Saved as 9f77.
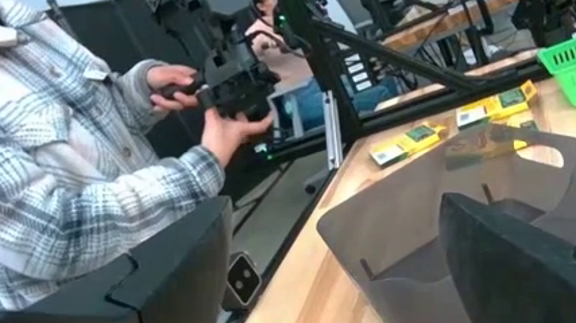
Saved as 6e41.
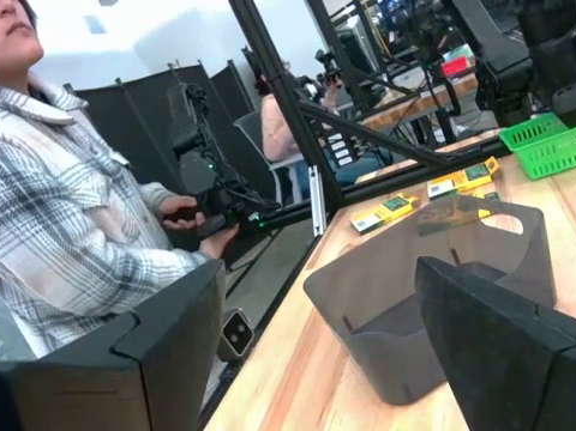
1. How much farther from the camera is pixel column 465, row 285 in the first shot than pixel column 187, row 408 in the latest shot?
0.022 m
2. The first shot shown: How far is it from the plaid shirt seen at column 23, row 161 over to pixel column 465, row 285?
0.548 m
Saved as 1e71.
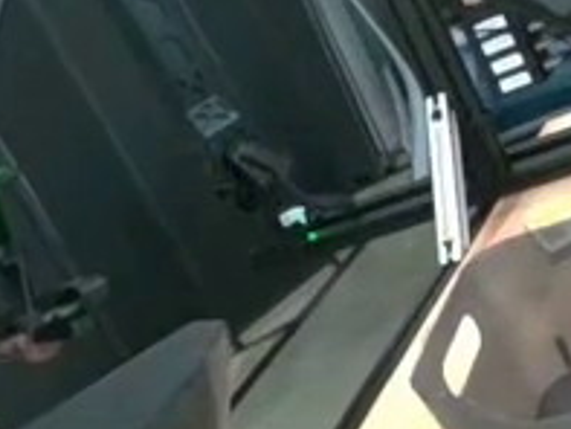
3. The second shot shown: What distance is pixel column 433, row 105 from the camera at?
1.397 m
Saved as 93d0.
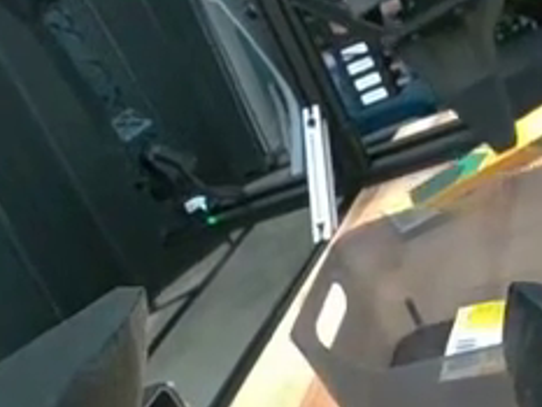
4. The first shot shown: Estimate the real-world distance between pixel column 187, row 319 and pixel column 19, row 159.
0.529 m
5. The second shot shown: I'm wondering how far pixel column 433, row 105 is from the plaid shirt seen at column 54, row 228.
1.274 m
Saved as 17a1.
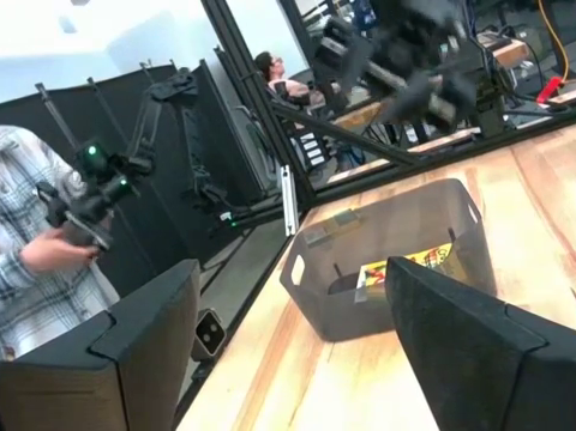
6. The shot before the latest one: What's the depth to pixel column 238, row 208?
0.849 m
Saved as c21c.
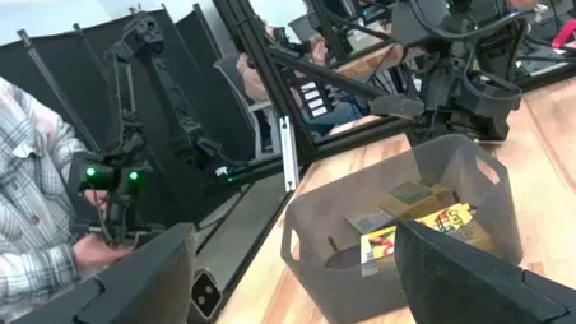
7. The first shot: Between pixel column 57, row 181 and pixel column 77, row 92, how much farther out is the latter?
0.163 m
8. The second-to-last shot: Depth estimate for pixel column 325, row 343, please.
0.396 m
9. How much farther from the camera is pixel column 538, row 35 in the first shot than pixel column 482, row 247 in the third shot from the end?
0.161 m
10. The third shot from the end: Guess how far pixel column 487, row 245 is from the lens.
0.456 m
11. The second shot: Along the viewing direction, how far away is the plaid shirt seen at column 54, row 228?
0.552 m
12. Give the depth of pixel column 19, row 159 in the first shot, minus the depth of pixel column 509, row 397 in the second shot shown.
0.440 m
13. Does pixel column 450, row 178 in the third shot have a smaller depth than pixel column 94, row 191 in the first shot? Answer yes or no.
no
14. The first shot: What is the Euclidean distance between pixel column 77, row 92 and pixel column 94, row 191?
0.234 m
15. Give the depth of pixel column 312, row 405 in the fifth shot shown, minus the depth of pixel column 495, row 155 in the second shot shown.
-0.322 m
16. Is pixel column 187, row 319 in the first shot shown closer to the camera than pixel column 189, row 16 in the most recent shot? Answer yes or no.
yes
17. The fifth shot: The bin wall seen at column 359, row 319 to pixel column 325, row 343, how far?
0.051 m
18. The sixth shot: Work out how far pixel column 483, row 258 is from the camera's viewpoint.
0.086 m
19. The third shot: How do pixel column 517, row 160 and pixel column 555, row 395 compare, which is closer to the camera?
pixel column 555, row 395
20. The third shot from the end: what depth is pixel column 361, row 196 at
0.780 m
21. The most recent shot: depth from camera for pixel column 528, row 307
0.066 m
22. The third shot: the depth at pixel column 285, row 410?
0.603 m
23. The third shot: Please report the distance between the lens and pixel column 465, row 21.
0.729 m
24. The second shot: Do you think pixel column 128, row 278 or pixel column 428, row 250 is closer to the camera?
pixel column 428, row 250
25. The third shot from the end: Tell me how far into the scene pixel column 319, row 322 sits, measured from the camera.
0.433 m
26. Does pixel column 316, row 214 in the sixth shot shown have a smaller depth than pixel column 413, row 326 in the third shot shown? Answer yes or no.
yes
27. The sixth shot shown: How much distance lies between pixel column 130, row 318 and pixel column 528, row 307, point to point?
0.061 m
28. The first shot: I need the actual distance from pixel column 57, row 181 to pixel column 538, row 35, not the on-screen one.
0.682 m
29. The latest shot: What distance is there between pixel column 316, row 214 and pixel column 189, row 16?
3.351 m
